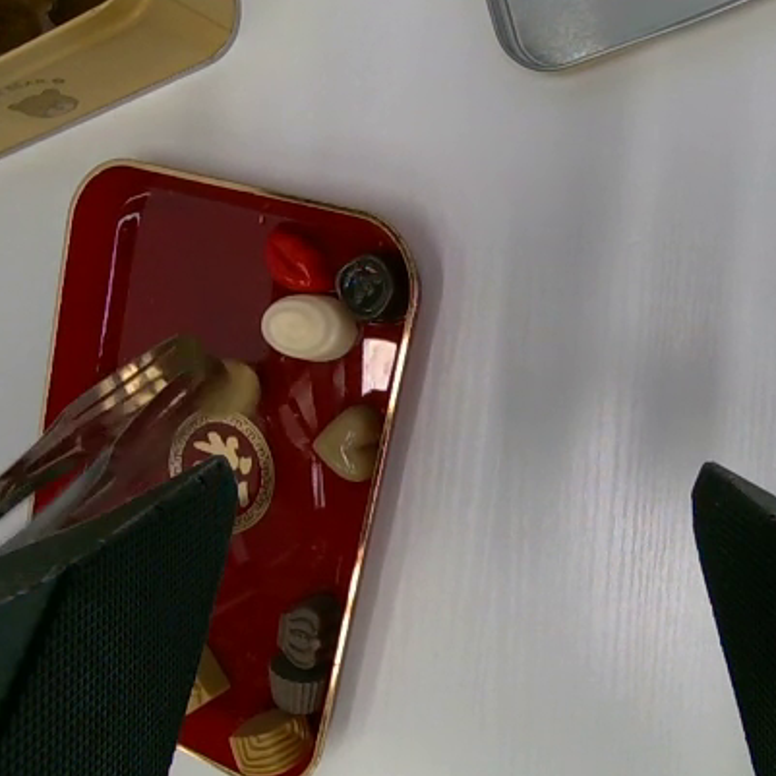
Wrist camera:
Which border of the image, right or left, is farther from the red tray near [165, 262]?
right
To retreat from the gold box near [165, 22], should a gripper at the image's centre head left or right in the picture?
right
